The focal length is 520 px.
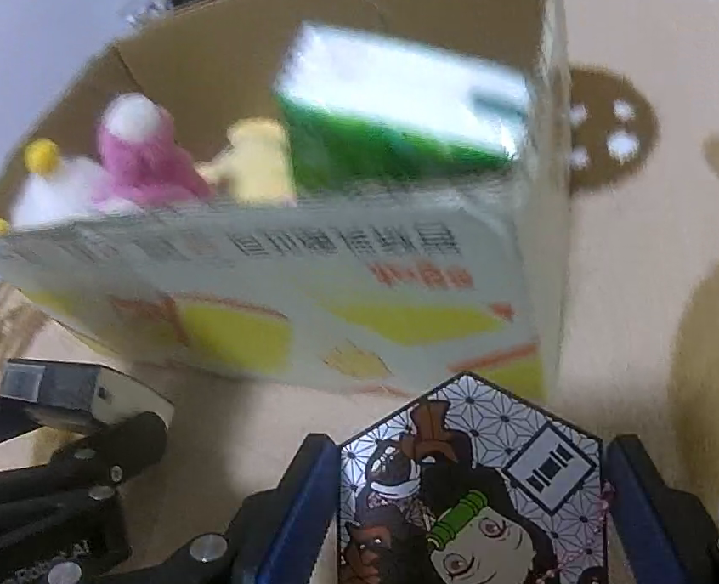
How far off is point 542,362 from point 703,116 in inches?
7.44

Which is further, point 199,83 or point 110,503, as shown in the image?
point 199,83

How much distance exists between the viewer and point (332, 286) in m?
0.138

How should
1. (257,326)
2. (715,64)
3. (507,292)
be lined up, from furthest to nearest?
(715,64), (257,326), (507,292)

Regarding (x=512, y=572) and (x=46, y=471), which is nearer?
(x=512, y=572)

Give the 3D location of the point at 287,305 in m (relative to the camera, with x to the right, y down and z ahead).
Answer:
(-0.021, 0.004, 0.155)

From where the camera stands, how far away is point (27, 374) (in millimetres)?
175

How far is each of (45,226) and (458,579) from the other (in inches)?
6.35

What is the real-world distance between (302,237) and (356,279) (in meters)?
0.019

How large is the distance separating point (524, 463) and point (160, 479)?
0.175 m

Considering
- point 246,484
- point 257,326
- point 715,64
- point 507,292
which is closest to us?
point 507,292

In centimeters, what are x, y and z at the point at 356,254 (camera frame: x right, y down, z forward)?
(-0.1, -0.9, 12.3)

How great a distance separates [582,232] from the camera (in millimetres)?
212

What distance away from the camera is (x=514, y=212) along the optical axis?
3.91 inches

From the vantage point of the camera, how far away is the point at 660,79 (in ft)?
0.842

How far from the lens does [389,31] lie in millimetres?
221

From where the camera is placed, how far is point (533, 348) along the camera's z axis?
142 mm

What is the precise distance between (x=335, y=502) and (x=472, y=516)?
1.23 inches

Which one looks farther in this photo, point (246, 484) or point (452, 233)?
point (246, 484)

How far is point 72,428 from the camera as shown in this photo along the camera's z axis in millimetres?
175

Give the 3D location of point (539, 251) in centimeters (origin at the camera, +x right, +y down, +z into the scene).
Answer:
(4.4, -1.0, 12.3)

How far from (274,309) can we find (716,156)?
0.218 metres

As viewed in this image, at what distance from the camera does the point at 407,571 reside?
10.5 centimetres
